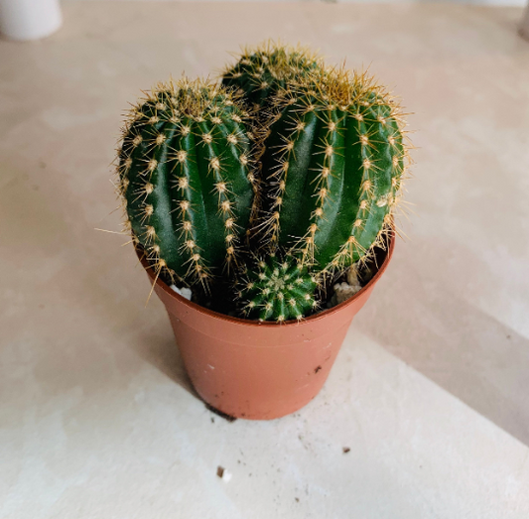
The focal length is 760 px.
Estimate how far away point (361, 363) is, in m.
0.317
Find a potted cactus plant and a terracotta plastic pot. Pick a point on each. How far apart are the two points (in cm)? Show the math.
Potted cactus plant: at (263, 216), depth ≈ 24.0 cm
Terracotta plastic pot: at (260, 352), depth ≈ 25.0 cm
Difference in the image plane ≈ 4.4 cm
Depth difference = 25.0 - 24.0 = 1.0 cm
Total distance = √(difference in the image plane² + depth difference²) = √(4.4² + 1.0²) = 4.5 cm
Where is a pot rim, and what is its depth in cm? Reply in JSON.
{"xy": [267, 323], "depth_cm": 23.3}
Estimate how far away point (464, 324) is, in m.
0.334
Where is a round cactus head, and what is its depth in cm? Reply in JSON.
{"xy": [187, 179], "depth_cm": 22.2}
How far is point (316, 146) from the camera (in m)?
0.219
